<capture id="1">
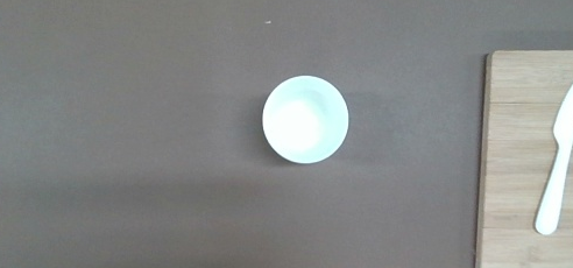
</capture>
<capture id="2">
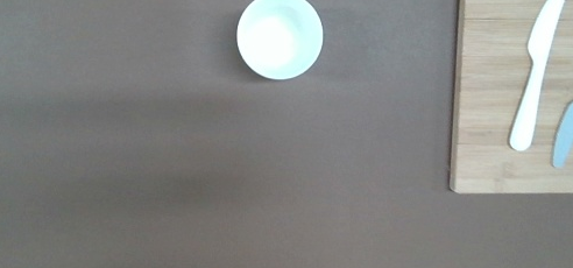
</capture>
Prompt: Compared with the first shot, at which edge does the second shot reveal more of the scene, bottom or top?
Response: bottom

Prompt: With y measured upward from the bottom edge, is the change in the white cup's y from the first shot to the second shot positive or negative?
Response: positive

